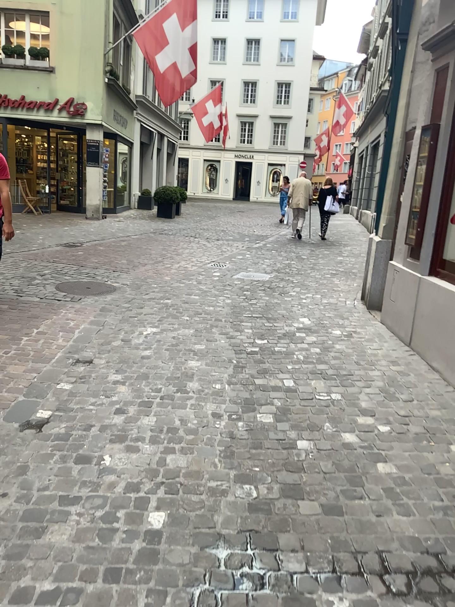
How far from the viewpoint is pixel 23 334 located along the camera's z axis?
4.17 metres

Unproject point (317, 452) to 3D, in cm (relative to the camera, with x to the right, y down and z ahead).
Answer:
(48, 82, 265)

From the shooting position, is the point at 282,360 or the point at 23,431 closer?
the point at 23,431

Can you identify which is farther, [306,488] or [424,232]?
[424,232]

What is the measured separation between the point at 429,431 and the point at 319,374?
3.14ft

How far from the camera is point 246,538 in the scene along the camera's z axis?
1.99m

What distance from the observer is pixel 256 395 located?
10.9 ft

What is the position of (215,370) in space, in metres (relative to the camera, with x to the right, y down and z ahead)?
(-0.08, 0.54, 3.74)

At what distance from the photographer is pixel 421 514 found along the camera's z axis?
7.18 feet

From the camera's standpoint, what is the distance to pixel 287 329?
4.78m

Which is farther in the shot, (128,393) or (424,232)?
(424,232)

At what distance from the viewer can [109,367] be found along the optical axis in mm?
3703

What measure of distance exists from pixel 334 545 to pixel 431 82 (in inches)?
153

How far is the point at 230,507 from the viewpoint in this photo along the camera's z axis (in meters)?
2.18

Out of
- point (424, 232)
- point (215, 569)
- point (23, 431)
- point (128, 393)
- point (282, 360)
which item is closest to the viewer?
point (215, 569)

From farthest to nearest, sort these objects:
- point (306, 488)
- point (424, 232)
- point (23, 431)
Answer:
point (424, 232) > point (23, 431) > point (306, 488)

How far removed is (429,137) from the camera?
4266 mm

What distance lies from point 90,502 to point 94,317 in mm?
2805

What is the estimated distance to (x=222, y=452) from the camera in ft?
8.60

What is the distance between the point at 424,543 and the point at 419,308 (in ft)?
8.38

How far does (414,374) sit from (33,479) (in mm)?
2756

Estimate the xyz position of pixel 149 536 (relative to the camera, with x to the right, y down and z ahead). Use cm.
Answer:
(-30, 94, 198)

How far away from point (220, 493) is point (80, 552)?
666 millimetres
